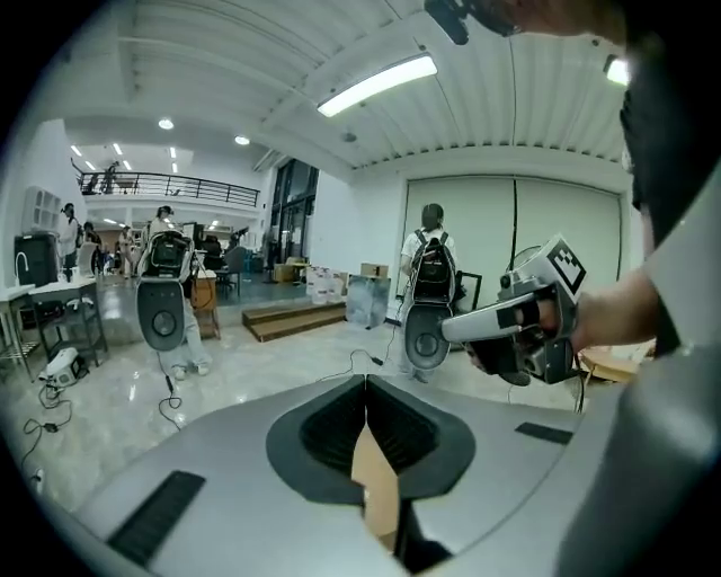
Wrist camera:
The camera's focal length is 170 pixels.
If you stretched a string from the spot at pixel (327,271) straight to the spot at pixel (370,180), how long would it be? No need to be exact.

Somewhere around 197 centimetres.

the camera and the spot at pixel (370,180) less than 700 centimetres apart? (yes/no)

Yes.

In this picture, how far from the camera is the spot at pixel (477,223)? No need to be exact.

I'd say 216 centimetres.

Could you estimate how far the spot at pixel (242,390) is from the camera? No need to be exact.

About 105 centimetres from the camera.

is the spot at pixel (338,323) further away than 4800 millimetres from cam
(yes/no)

No.

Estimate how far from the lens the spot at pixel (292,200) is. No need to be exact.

Looks like 512 centimetres.

